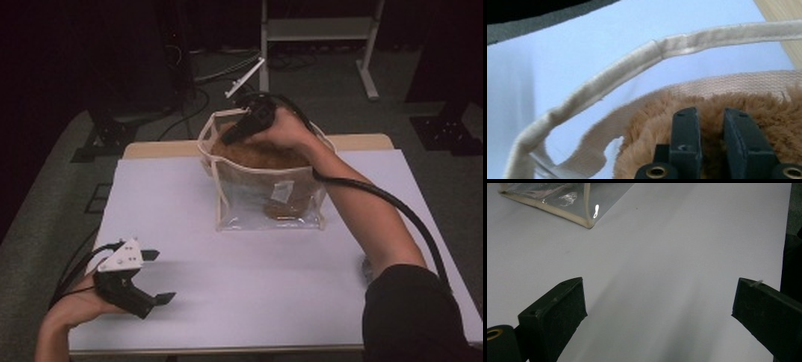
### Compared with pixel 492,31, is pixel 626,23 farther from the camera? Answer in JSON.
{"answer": false}

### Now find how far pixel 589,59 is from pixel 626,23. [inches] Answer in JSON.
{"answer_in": 2.9}

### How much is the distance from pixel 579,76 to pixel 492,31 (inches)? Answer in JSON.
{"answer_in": 54.0}

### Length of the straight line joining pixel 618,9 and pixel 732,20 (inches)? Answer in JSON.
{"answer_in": 6.7}

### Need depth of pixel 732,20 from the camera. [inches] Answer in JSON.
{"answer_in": 14.1}

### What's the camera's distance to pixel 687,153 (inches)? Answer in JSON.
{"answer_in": 2.9}

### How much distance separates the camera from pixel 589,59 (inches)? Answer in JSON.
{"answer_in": 15.1}

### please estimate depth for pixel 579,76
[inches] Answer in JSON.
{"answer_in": 14.7}

